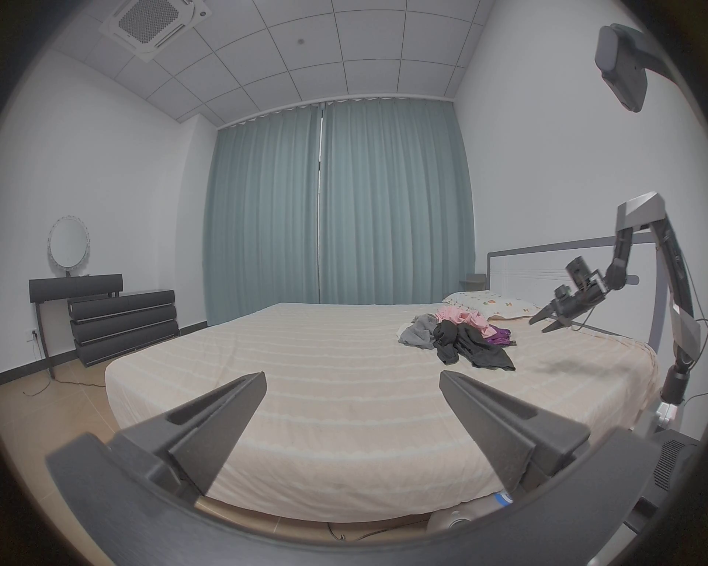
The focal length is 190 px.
The spot at pixel <479, 162> sits 5.0 feet from the camera.
Seen from the camera, the spot at pixel <482, 185> lies at a depth of 5.1 feet.
The spot at pixel <289, 273> and the spot at pixel <465, 294> sit about 5.7 feet from each other.
The spot at pixel <381, 356> sits 2.1 feet from the camera.
Out of the spot at pixel <289, 273> and the spot at pixel <465, 294>, closest to the camera is the spot at pixel <465, 294>.
The estimated depth of the spot at pixel <337, 109> from the camera is 6.1 feet.
The depth of the spot at pixel <323, 160> is 6.3 feet.
